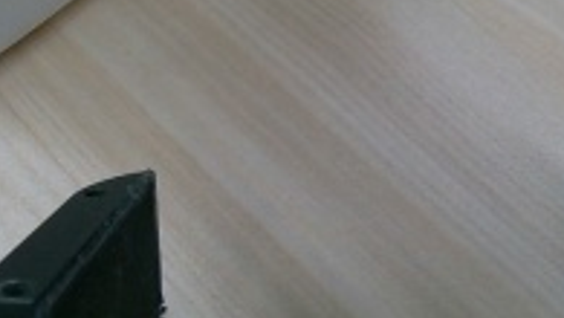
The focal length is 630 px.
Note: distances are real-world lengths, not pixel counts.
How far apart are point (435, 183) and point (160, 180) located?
64 millimetres

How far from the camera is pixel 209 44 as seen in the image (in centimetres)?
16.1

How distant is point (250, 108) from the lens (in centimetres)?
15.4

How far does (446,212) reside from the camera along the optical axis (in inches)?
5.54

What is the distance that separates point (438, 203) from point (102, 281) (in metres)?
0.086

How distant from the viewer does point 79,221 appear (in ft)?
0.270

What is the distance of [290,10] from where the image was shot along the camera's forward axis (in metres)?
0.163

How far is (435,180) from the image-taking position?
144 millimetres

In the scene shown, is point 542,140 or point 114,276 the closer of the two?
point 114,276

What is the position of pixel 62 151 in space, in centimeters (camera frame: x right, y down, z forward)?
(-5.3, -0.2, 15.5)

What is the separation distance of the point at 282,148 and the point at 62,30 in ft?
0.221

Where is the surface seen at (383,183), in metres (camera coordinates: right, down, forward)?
(0.024, 0.006, 0.144)

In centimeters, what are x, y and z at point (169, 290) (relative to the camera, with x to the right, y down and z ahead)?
(-2.5, 2.9, 14.1)

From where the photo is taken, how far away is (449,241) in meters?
0.138

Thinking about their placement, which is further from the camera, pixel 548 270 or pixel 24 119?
pixel 24 119

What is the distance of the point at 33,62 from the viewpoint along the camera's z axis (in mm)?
165

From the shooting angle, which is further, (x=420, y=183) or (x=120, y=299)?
(x=420, y=183)

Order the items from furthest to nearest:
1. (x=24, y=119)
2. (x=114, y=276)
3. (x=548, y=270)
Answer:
(x=24, y=119), (x=548, y=270), (x=114, y=276)

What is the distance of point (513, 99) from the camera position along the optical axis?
5.84 inches

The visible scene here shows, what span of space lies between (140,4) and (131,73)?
0.020 meters

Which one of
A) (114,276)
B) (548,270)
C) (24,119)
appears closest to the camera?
(114,276)

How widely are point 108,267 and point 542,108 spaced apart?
0.110m
